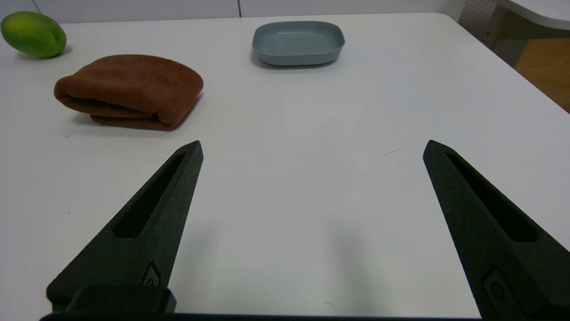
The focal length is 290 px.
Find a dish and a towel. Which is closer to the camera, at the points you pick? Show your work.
Dish: pixel (298, 42), depth ~ 46.7 cm
Towel: pixel (129, 89), depth ~ 28.5 cm
Comparison: 28.5 < 46.7
Closer to the camera: towel
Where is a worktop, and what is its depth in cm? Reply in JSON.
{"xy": [311, 192], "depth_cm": 24.3}
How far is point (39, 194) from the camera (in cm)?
25.0
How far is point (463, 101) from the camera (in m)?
0.334
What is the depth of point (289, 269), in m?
0.194
